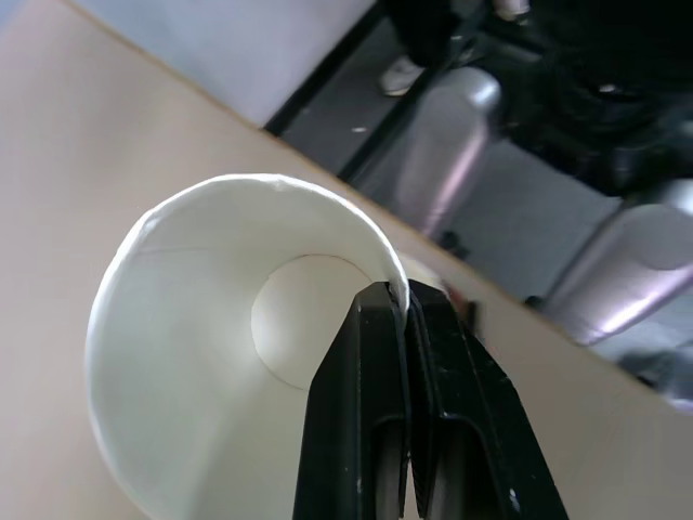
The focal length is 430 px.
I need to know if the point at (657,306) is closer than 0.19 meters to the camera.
no
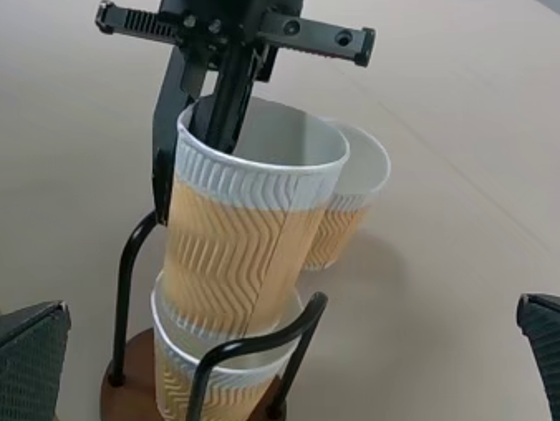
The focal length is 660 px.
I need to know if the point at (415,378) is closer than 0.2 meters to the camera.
no
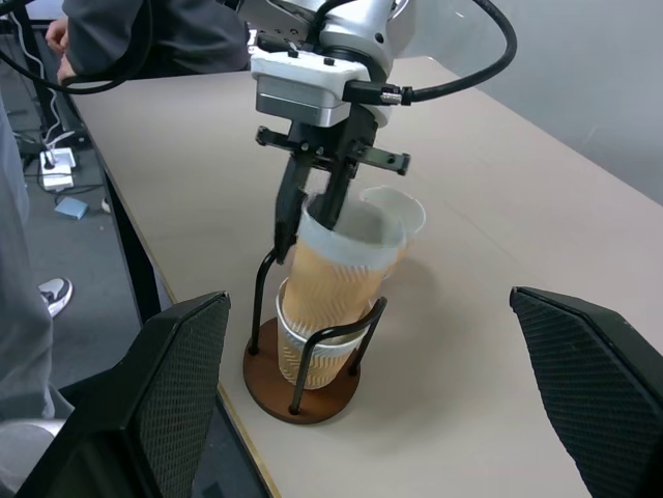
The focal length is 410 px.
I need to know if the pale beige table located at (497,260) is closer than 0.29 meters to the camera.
no
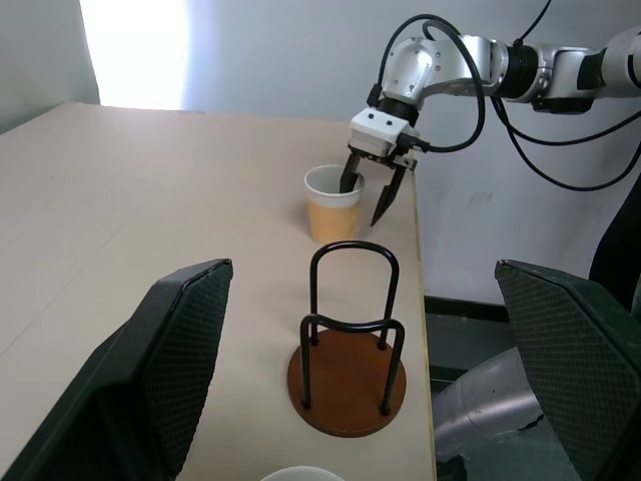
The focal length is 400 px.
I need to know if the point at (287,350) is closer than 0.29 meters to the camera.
no
